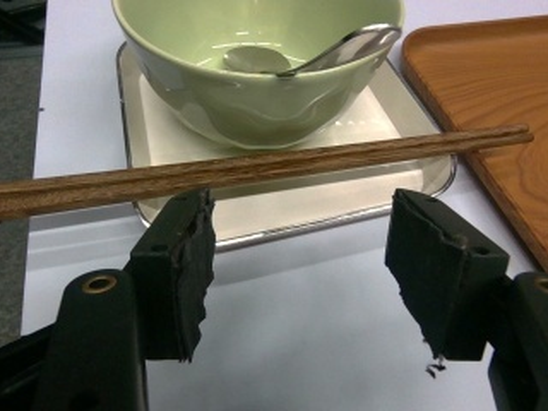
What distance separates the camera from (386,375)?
0.457 ft

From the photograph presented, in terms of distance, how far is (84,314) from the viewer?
6.0cm

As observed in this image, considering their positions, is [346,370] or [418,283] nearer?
[418,283]

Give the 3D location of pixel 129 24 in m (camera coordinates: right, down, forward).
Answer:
(-0.058, -0.072, 0.146)

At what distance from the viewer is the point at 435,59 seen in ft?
0.817

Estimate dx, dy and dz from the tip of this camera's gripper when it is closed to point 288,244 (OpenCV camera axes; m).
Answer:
(-0.001, 0.015, 0.054)

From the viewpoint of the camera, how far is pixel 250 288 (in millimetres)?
153

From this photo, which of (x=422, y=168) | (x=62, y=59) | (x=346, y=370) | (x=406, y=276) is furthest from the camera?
(x=62, y=59)

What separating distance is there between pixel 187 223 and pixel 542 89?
0.260 metres

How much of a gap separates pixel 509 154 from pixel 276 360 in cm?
16.8

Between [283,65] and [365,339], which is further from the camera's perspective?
[283,65]

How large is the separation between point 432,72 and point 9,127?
109.9 centimetres

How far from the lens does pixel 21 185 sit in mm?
135

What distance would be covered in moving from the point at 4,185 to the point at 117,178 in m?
0.040

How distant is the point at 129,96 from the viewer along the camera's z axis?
189 millimetres

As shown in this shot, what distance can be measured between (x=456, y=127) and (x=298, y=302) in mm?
130

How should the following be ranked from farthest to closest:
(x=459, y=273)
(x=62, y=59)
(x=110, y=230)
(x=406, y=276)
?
(x=62, y=59) > (x=110, y=230) > (x=406, y=276) > (x=459, y=273)

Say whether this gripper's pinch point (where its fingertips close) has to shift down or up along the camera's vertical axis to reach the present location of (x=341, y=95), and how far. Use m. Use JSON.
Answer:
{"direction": "up", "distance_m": 0.045}

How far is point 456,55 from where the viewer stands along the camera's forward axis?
0.254 metres

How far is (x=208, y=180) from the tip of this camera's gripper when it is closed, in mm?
55

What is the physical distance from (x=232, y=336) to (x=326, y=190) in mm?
81

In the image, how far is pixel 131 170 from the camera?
147mm

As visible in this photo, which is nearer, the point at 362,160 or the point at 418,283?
the point at 418,283

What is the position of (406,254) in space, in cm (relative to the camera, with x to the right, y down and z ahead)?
(3.3, 1.2, 9.4)

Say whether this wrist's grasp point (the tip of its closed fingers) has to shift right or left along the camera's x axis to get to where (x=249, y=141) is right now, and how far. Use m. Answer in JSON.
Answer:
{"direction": "left", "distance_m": 0.019}

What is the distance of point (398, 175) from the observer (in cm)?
19.1

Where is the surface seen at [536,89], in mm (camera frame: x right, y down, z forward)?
(169, -74, 240)
